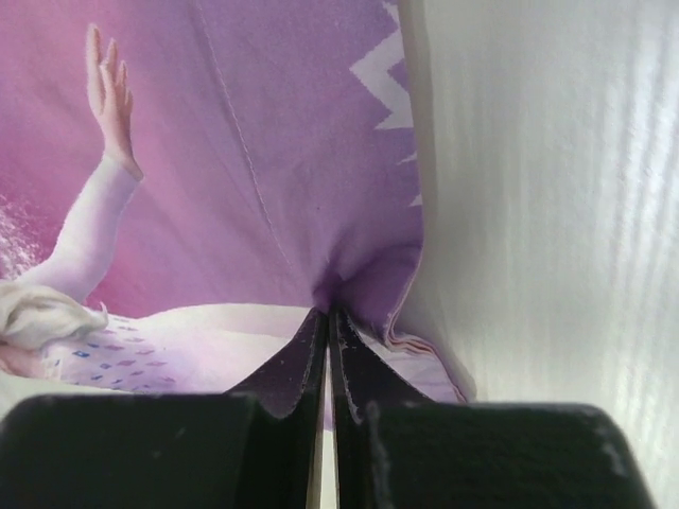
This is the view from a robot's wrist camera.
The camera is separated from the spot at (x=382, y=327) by 131 millimetres.
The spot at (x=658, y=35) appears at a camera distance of 75 millimetres.
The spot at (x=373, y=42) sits 93 millimetres from the camera.
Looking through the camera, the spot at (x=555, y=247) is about 102 millimetres away.
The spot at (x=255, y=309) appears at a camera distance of 162 millimetres.
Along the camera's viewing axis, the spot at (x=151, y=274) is 175 millimetres out.
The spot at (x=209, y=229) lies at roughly 148 millimetres from the camera.
